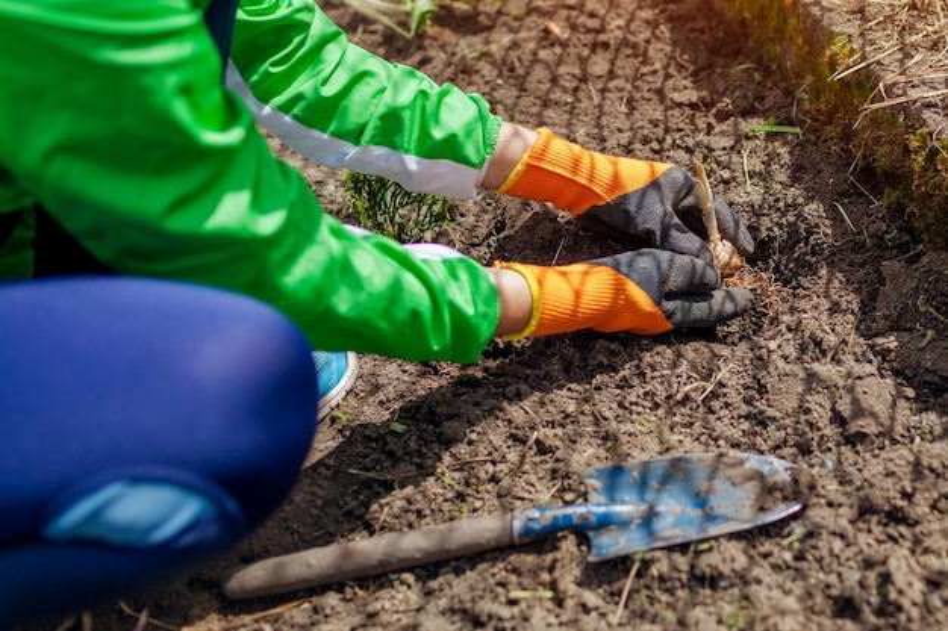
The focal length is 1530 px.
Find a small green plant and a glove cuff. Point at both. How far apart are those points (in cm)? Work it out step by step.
Small green plant: pixel (392, 208), depth ≈ 116.3 cm
Glove cuff: pixel (576, 174), depth ≈ 111.3 cm
Difference in the image plane ≈ 13.8 cm
Depth difference = 116.3 − 111.3 = 5.0 cm
Distance = √(difference in the image plane² + depth difference²) = √(13.8² + 5.0²) = 14.7 cm
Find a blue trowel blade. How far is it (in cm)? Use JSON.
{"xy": [689, 500], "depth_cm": 97.4}
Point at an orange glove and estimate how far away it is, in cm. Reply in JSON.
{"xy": [629, 295], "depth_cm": 104.7}
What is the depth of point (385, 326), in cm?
93.3
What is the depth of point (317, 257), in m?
0.893
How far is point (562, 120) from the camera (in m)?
1.287
